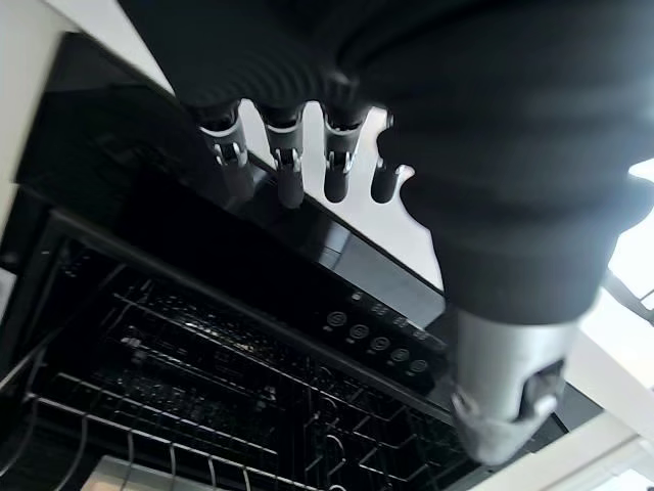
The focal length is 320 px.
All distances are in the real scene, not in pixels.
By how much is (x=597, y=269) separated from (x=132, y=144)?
18.5 cm

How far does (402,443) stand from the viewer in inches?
13.68

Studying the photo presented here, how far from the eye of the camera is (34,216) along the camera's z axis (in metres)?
0.177

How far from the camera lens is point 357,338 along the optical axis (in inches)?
9.45

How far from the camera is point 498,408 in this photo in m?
0.077

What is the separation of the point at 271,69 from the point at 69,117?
143 mm

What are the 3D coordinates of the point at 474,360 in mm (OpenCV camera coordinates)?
(31, 21, 71)

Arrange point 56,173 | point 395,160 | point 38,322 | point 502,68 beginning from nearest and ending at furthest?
point 502,68 → point 395,160 → point 56,173 → point 38,322

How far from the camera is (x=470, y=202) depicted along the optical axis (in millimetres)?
53

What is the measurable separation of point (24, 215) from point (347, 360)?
22.2 cm

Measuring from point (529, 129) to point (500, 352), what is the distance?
43mm

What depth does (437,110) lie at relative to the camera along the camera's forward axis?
4.8 cm

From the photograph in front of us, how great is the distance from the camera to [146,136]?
0.502 feet

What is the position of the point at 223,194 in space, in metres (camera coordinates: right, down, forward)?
(-0.060, -0.038, 0.172)

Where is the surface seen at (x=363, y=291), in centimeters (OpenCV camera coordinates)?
(1.9, 1.8, 21.3)

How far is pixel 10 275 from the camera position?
0.666 feet

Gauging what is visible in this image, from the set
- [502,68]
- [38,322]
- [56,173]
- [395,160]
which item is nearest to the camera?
[502,68]

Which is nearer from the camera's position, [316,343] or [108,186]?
[108,186]

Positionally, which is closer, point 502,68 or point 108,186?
point 502,68

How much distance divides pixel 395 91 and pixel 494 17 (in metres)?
0.019

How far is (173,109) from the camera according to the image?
14.5 cm
